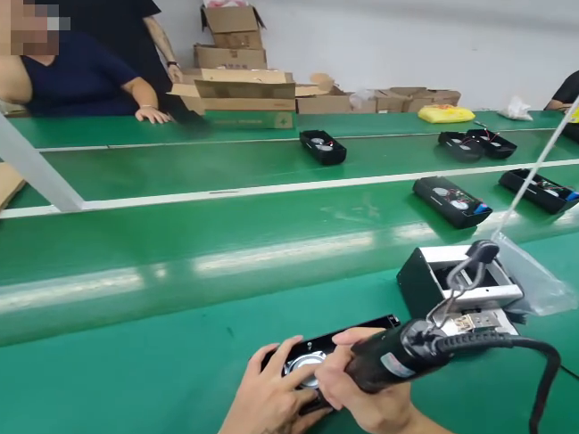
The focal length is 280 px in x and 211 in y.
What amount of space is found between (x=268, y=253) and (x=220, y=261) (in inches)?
3.84

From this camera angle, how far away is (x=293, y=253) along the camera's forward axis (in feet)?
2.072

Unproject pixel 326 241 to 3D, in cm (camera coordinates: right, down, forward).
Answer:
(9.1, 8.0, 66.7)

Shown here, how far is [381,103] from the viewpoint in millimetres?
2852

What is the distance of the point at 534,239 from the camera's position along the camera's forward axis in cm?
63.6

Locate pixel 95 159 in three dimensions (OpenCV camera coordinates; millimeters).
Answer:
(-664, -266, 1150)

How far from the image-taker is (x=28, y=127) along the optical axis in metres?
1.422

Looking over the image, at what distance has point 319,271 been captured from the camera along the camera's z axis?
0.580 m

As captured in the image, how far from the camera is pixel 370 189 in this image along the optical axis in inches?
30.42

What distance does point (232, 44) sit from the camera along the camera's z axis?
2.343m

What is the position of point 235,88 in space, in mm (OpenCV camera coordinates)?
(-171, -583, 1038)

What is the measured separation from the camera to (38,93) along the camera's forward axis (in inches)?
55.81

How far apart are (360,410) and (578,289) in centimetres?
64.4

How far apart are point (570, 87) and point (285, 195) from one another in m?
2.310

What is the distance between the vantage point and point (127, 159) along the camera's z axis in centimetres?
113.2

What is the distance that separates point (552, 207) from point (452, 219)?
36.6cm

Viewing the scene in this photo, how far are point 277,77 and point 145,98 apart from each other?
0.583m

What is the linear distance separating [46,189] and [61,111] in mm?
920
